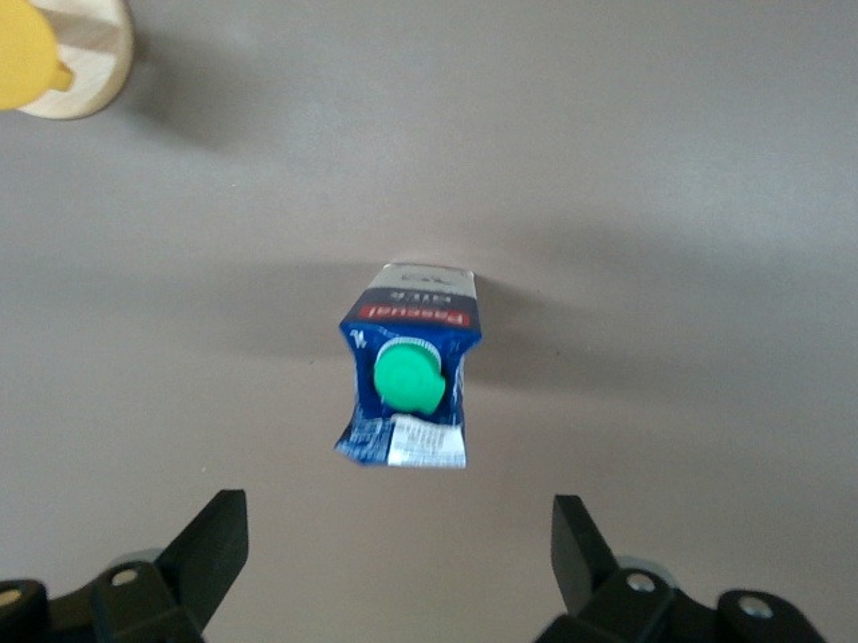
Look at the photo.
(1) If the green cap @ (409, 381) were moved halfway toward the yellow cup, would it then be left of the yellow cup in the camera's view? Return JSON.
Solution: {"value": "no"}
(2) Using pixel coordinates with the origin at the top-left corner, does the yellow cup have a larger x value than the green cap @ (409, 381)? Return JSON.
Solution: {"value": "no"}
